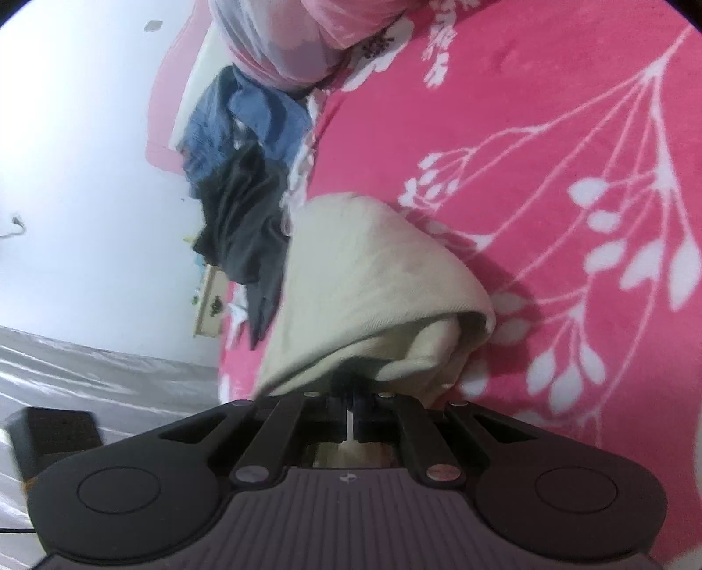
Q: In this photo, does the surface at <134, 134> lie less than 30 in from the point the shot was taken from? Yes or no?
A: no
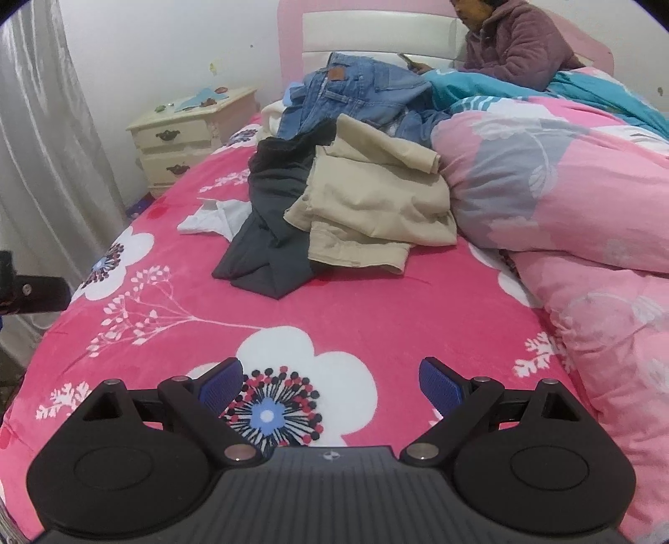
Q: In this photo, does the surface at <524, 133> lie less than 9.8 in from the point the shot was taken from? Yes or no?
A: no
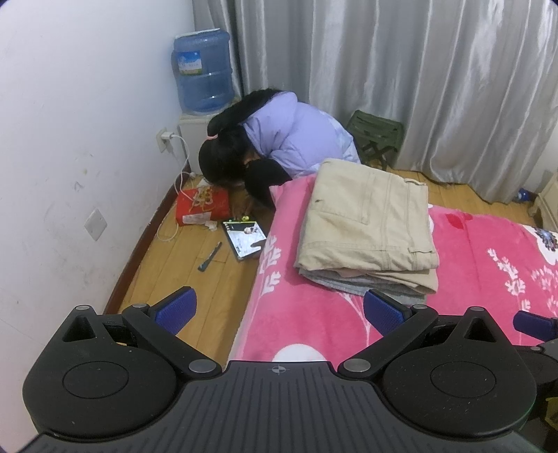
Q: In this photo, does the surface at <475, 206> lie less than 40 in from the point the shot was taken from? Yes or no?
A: no
